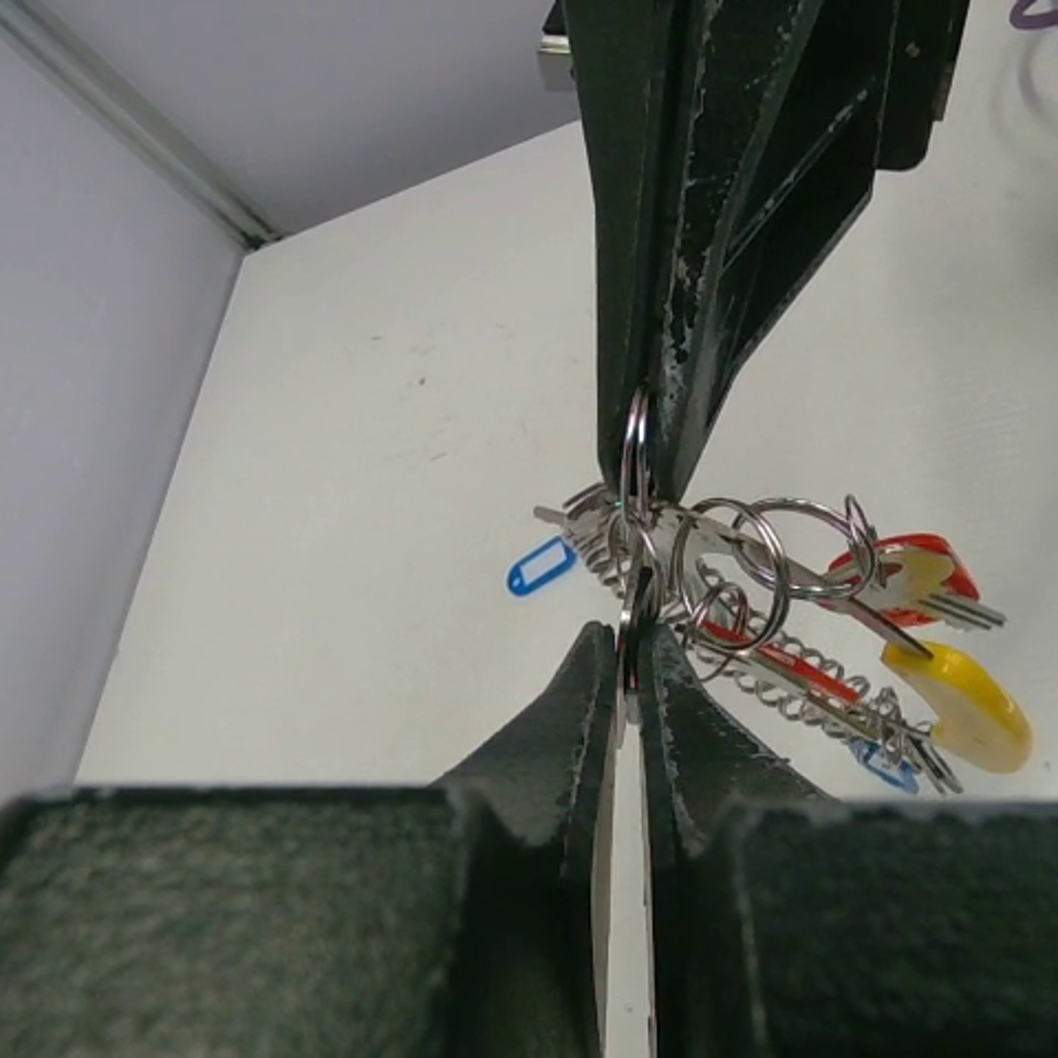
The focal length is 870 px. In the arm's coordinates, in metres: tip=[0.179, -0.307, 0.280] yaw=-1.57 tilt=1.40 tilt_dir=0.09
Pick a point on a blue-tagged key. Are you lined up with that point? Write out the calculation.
Blue-tagged key: pixel (534, 571)
Spot straight below the gripper: (919, 857)
Offset right in the picture ≈ -0.193 m
Offset up in the picture ≈ 0.167 m
Picture right, in the arm's axes = (cos(yaw), sin(yaw)) = (cos(-1.57), sin(-1.57)) = (0.001, -1.000)
Picture up, in the arm's axes = (-sin(yaw), cos(yaw)) = (1.000, 0.001)
Move = offset right · picture right + offset up · picture up = -0.193 · (0.001, -1.000) + 0.167 · (1.000, 0.001) = (0.167, 0.193) m
Goal = tip + move = (0.179, -0.307) + (0.167, 0.193) = (0.346, -0.114) m
Distance to move = √(0.167² + 0.193²) = 0.255 m
Lined up (within 0.02 m)? 0.255 ≥ 0.02, so no
